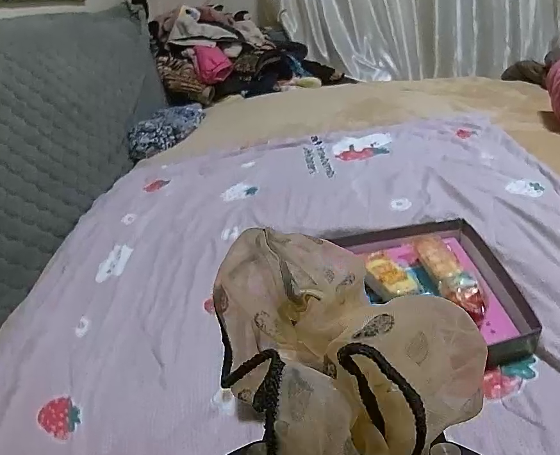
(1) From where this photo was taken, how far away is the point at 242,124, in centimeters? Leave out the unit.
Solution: 128.1
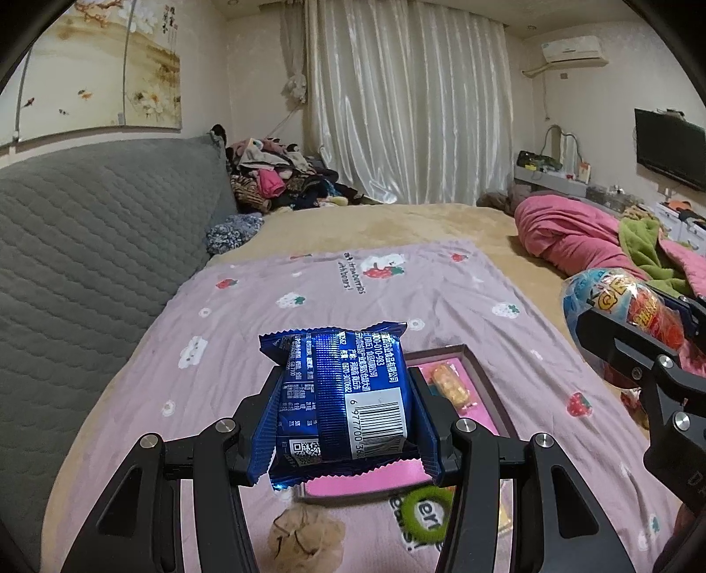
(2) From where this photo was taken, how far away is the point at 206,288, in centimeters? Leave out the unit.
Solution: 73.7
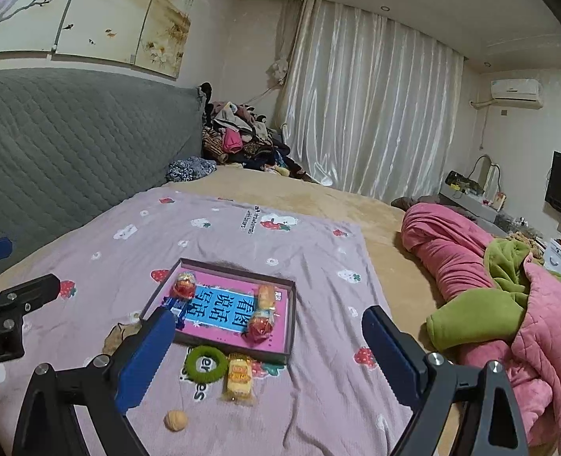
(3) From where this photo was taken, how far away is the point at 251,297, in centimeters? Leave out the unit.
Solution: 55.1
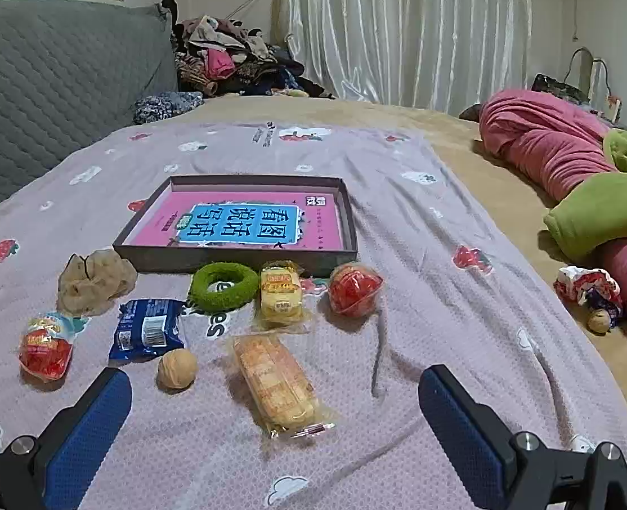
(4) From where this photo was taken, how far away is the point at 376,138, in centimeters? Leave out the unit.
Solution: 90.2
